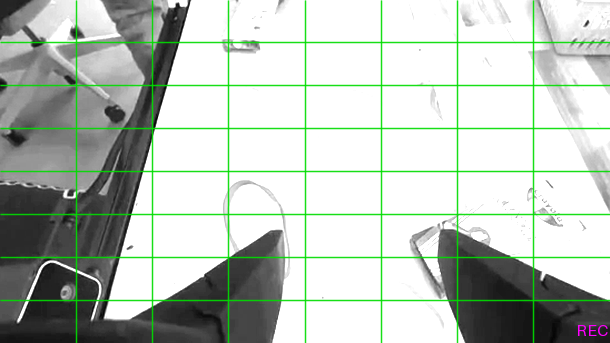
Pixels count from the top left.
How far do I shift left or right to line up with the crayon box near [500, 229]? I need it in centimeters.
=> Estimate: 8.7 cm right.
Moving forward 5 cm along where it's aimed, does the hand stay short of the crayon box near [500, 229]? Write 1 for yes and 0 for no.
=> 1
